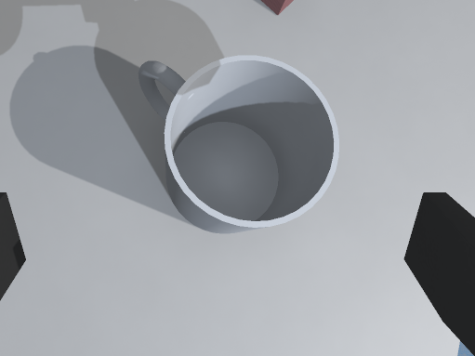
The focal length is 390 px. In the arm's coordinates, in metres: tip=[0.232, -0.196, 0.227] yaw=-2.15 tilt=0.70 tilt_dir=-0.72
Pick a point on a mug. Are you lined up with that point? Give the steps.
Mug: pixel (244, 141)
Going straight down, the gripper lands at: (186, 238)
Offset right in the image ~ 0.044 m
Offset up in the image ~ 0.074 m
Image right, in the arm's axes = (cos(yaw), sin(yaw)) = (cos(-2.15), sin(-2.15)) = (-0.547, -0.837)
Image up, in the arm's axes = (-sin(yaw), cos(yaw)) = (0.837, -0.547)
Move = offset right * image right + offset up * image up = 0.044 * (-0.547, -0.837) + 0.074 * (0.837, -0.547) = (0.038, -0.077) m
Target = tip + move = (0.232, -0.196) + (0.038, -0.077) = (0.270, -0.273) m
Length of the move = sqrt(0.038**2 + (-0.077)**2) = 0.086 m
Lined up (within 0.02 m)? 0.086 >= 0.02, so no
